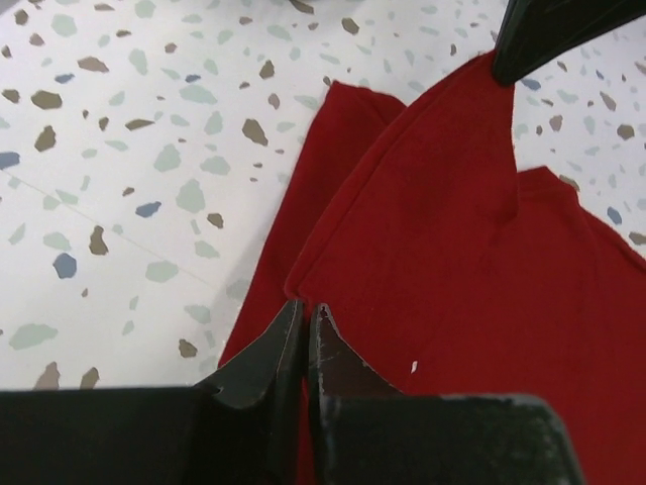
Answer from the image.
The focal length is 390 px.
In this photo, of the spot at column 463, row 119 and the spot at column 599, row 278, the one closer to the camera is the spot at column 463, row 119.
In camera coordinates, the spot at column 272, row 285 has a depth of twenty-four centimetres.
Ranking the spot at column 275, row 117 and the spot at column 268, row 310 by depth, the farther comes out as the spot at column 275, row 117.
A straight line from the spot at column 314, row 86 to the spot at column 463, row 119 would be fourteen centimetres long.
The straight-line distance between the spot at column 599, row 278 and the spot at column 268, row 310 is twenty-five centimetres.
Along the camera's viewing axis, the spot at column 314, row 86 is thirty-one centimetres out.
